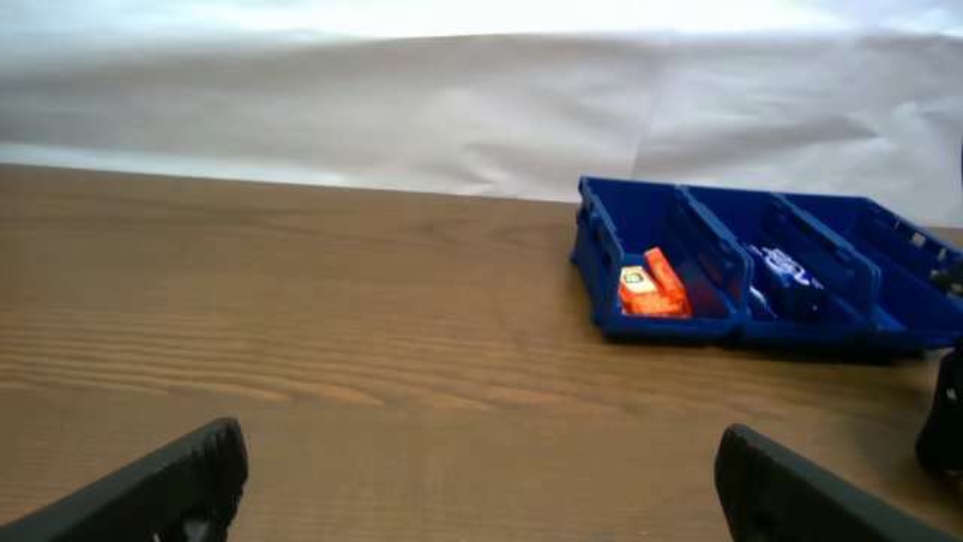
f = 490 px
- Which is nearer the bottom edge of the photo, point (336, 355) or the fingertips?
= the fingertips
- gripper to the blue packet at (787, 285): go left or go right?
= right
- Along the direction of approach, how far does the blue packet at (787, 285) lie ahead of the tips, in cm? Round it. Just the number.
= 30
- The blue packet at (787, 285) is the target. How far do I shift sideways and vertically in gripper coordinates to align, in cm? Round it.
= 24 right / 11 down
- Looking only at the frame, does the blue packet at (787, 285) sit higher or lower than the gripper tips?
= higher
